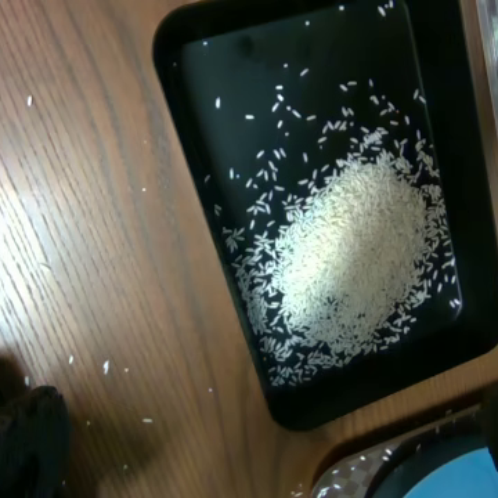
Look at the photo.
Estimate how far from the lens the black tray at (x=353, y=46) is. Give it in cm. No need to be exact. Just the number.
30
Does the ray from the fingers go within 3.7 cm of the black tray? Answer yes or no.
no
